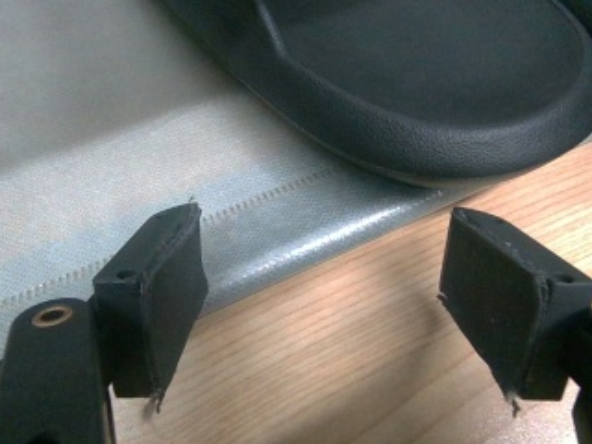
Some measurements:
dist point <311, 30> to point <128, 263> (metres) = 0.089
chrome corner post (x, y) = Not in this picture
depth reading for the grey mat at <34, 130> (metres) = 0.152
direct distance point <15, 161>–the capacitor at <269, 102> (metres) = Not visible
